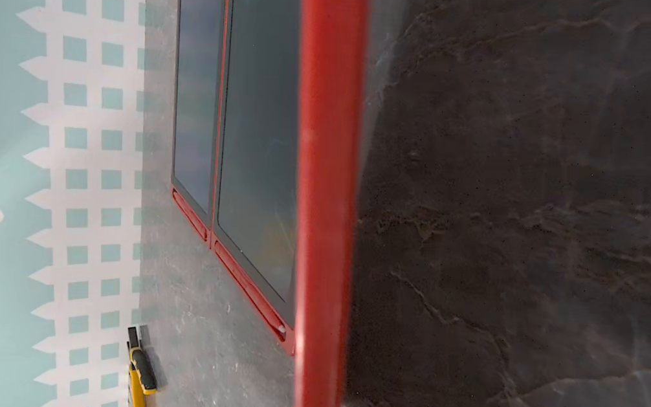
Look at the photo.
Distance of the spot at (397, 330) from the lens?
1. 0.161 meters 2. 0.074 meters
1.

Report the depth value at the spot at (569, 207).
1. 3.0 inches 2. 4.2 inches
2.

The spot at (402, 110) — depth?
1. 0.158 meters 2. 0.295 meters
1.

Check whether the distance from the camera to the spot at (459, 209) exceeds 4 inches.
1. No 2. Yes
2.

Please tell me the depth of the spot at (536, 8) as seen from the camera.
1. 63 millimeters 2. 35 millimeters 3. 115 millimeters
3.

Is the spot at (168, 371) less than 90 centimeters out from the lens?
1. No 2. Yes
2.

